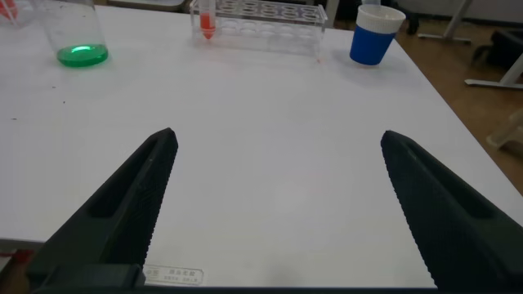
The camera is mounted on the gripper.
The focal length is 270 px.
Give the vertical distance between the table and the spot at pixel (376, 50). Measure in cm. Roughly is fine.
Its height is 4 centimeters.
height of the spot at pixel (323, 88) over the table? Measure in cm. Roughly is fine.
It's 0 centimeters up.
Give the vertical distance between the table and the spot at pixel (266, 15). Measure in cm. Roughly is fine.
It's 6 centimeters up.
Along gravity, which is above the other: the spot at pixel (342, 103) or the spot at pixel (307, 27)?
The spot at pixel (307, 27) is higher.
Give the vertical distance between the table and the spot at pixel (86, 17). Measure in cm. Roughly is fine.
It's 7 centimeters up.
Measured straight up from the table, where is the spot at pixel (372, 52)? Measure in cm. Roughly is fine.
It's 3 centimeters up.
